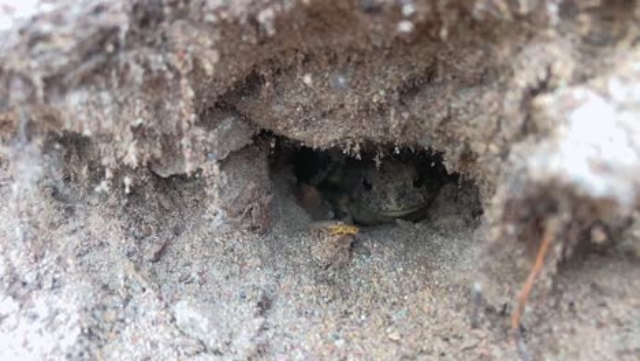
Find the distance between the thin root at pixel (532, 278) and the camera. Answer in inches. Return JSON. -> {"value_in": 13.3}
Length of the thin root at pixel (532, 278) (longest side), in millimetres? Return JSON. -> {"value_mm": 42}
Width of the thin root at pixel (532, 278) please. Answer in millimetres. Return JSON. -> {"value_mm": 3}
